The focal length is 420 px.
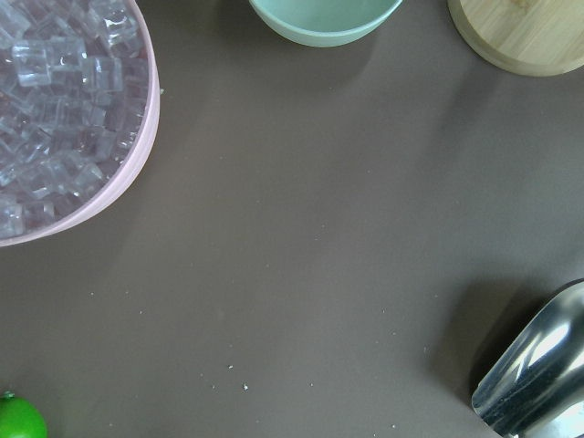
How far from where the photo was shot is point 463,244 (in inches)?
13.57

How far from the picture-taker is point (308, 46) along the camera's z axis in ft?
1.18

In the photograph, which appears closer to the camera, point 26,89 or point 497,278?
point 26,89

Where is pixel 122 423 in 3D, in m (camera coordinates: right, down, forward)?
(-0.133, 0.161, 0.329)

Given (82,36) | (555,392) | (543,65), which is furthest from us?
(543,65)

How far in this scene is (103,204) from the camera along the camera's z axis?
272 mm

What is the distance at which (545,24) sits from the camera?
1.152ft

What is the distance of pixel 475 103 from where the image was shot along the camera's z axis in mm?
356

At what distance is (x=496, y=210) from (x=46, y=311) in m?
0.37

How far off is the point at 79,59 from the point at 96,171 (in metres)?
0.08

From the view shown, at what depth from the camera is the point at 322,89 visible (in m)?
0.35

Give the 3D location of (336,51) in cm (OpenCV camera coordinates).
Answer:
(3.7, -14.1, 35.8)

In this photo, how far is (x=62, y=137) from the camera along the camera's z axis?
0.977 ft

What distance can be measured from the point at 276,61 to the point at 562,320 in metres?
0.31

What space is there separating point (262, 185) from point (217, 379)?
0.16m

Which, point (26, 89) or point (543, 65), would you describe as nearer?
point (26, 89)

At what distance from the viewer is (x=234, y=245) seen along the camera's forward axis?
1.122 ft

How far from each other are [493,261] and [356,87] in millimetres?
183

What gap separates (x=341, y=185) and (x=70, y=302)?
23.7 centimetres

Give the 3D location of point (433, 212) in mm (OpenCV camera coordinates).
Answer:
(116, -5, 347)

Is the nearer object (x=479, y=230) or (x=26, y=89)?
(x=26, y=89)

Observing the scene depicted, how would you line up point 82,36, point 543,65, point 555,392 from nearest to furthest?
point 82,36 < point 555,392 < point 543,65

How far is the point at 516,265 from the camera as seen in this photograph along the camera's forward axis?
0.34 m
